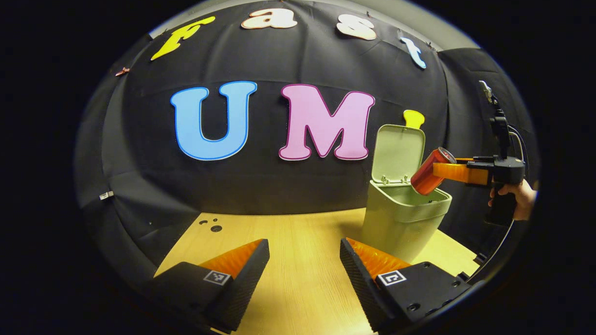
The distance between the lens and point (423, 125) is 0.546 meters.
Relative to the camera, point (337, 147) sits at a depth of 0.546 meters.
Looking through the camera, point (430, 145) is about 0.591 meters away.
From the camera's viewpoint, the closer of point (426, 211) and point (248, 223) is point (426, 211).
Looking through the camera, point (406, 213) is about 0.252 meters away.
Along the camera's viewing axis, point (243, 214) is 0.676 meters out.
